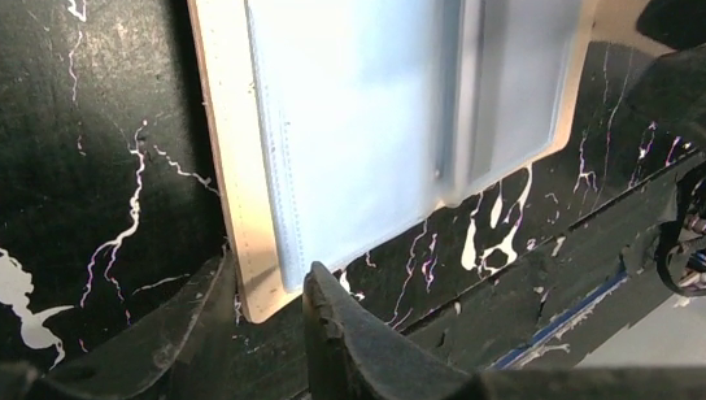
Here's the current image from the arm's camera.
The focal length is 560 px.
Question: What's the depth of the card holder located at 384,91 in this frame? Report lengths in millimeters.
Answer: 161 mm.

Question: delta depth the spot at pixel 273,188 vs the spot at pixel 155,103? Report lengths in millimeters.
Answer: 24 mm.

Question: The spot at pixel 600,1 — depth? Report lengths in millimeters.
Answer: 217 mm.

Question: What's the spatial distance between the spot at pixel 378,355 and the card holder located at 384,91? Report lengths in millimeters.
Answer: 95 mm.

